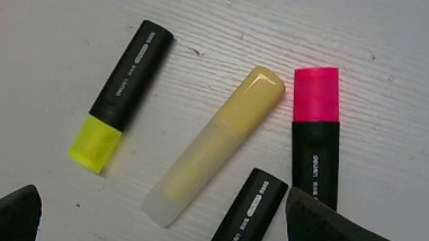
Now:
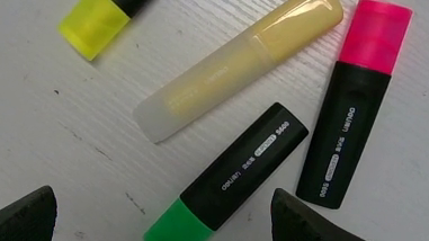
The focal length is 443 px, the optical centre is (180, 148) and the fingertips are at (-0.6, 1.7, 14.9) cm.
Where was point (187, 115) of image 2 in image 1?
[185, 197]
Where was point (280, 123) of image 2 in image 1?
[261, 183]
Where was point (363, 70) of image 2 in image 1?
[315, 123]
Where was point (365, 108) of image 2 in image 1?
[325, 153]
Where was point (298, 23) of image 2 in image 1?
[252, 101]
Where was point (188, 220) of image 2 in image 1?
out of view
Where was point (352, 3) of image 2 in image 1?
[292, 75]
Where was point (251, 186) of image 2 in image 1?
out of view
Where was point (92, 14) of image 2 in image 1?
[92, 136]
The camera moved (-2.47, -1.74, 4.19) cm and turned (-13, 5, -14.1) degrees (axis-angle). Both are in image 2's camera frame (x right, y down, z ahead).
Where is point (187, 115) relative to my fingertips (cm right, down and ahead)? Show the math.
Match in image 1: (185, 197)
Lens distortion: small
Corrected for the turn = (185, 197) rotated by (13, -5, 14.1) degrees = (147, 92)
Shift in x = 147 - 187 = -40 px
Pixels from centre = 147 - 180 = -33 px
Depth = (focal length · move right - pixels from centre · move ahead) / shift = (443 · (-2.47) - (-33) · 4.19) / (-40) = (-1094.21 - (-138.27)) / (-40) = -955.94 / (-40) = 23.9 cm
Right of the camera = (x - centre x) · depth / focal length = (187 - 180) · 23.9 / 443 = 0.4 cm
Down from the camera = (y - centre y) · depth / focal length = (115 - 148) · 23.9 / 443 = -1.8 cm
Offset = (right, down, depth) - fingertips = (0.4, -1.8, 23.9) - (-0.6, 1.7, 14.9) = (1.0, -3.5, 9.0) cm
Between the fingers? no
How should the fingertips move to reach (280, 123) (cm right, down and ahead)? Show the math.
Match in image 1: (261, 183)
Lens distortion: small
Corrected for the turn = (261, 183) rotated by (13, -5, 14.1) degrees = (223, 97)
Shift in x = 223 - 280 = -57 px
Pixels from centre = 223 - 180 = 43 px
Depth = (focal length · move right - pixels from centre · move ahead) / shift = (443 · (-2.47) - 43 · 4.19) / (-57) = (-1094.21 - 180.17) / (-57) = -1274.38 / (-57) = 22.4 cm
Right of the camera = (x - centre x) · depth / focal length = (280 - 180) · 22.4 / 443 = 5.1 cm
Down from the camera = (y - centre y) · depth / focal length = (123 - 148) · 22.4 / 443 = -1.3 cm
Offset = (right, down, depth) - fingertips = (5.1, -1.3, 22.4) - (-0.6, 1.7, 14.9) = (5.7, -3.0, 7.5) cm
Between the fingers? no
